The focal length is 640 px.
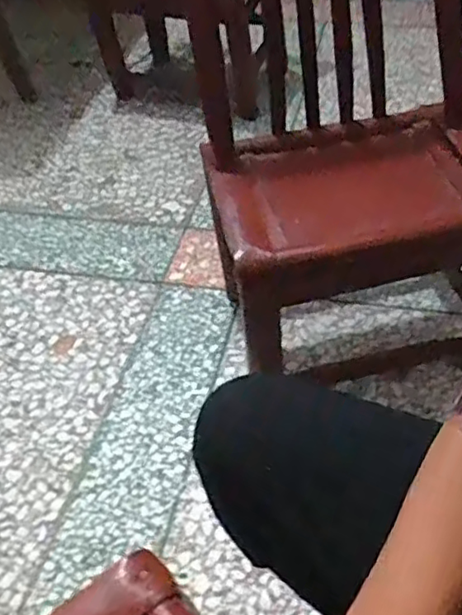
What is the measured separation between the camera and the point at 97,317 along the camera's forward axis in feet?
3.715

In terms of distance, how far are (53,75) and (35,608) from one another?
1240mm

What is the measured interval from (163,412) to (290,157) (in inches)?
16.94

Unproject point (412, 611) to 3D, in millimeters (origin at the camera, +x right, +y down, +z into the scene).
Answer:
(103, 173, 359)

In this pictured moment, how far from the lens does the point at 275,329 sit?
0.809 metres

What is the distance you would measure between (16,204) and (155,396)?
577 millimetres

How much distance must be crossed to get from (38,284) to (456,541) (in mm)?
975

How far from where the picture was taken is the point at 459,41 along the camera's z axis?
0.729m

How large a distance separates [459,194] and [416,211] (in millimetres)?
57

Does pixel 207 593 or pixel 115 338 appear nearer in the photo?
pixel 207 593

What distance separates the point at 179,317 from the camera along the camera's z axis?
1107 mm

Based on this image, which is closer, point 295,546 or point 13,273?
point 295,546

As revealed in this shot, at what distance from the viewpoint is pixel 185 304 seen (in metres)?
1.122

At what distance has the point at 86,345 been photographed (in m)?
1.097

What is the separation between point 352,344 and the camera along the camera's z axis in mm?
1028

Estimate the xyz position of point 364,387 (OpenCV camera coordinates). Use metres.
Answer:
(0.203, 0.121, 0.958)

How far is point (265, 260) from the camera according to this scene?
732 mm

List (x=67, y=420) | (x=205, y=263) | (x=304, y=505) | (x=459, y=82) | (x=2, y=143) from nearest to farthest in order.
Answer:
(x=304, y=505) → (x=459, y=82) → (x=67, y=420) → (x=205, y=263) → (x=2, y=143)

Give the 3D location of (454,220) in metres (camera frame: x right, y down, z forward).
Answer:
(0.284, -0.111, 0.784)

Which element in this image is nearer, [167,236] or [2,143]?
[167,236]

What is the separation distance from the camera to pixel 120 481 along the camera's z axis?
92.7 cm

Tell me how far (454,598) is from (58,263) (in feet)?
3.296

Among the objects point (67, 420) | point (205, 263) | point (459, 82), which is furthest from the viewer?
point (205, 263)
